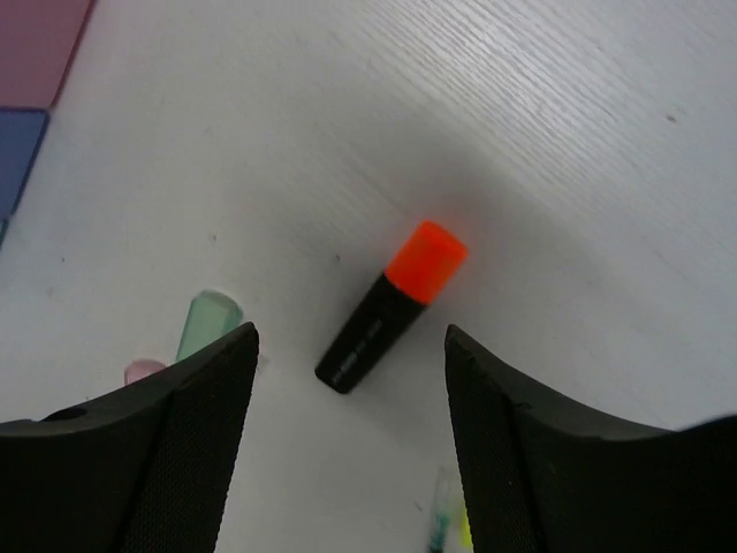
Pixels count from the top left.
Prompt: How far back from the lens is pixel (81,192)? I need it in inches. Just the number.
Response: 9.9

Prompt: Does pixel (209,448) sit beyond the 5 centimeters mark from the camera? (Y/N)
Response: Y

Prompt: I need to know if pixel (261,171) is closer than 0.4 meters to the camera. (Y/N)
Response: Y

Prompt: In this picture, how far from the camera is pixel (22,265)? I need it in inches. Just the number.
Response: 10.9

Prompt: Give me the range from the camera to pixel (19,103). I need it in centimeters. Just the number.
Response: 21.5

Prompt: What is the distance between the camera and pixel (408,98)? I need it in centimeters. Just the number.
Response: 20.0

